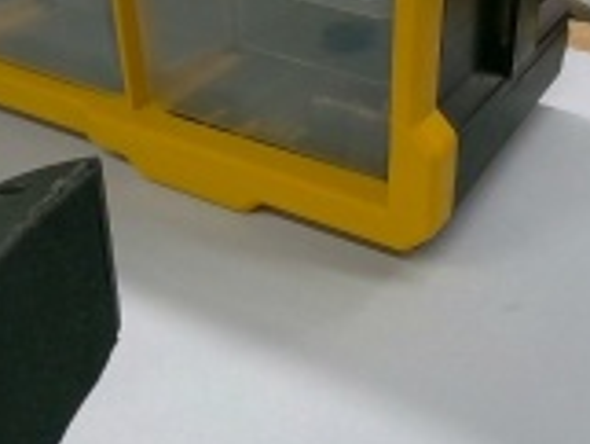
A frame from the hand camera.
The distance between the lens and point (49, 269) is 8.6 centimetres.
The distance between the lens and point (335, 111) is 27.7 centimetres.
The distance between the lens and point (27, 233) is 8.2 centimetres.
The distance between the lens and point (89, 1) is 31.9 centimetres.
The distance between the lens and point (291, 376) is 24.1 centimetres.
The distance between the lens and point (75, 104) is 33.8 centimetres.
